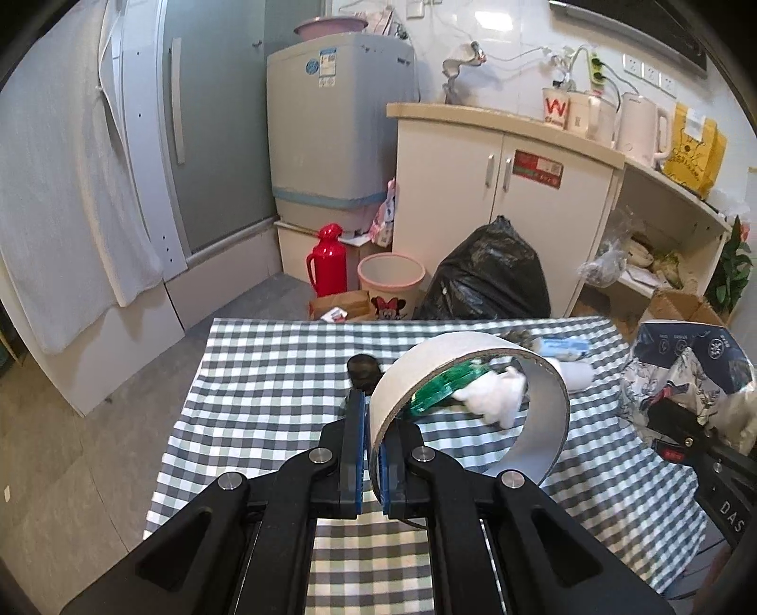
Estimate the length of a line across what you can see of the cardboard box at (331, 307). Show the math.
Real size ~ 17.7 cm
Edges: (308, 310), (371, 304)
Size in pixels = sqrt((371 - 308)**2 + (310 - 304)**2) = 63 px
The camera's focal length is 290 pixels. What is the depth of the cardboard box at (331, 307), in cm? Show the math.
Distance from the camera = focal length * real size / size in pixels = 290 * 17.7 / 63 = 81.5 cm
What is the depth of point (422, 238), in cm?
99.0
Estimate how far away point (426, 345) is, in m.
0.11
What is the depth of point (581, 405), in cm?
24.6
